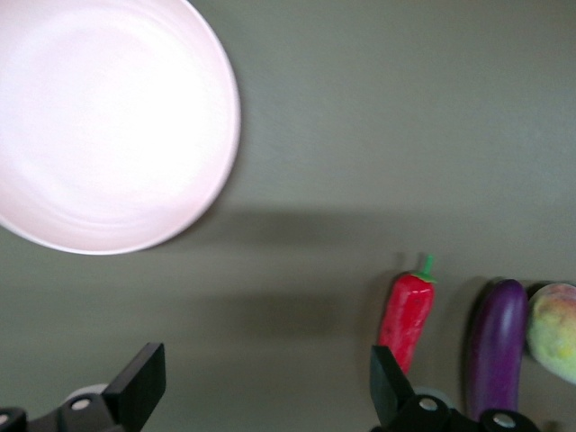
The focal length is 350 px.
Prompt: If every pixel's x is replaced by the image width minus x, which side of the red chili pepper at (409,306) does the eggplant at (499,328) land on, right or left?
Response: left

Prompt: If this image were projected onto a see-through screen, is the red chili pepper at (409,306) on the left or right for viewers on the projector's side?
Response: right

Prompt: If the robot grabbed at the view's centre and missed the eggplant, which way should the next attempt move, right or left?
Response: right

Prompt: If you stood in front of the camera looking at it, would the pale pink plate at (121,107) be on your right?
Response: yes

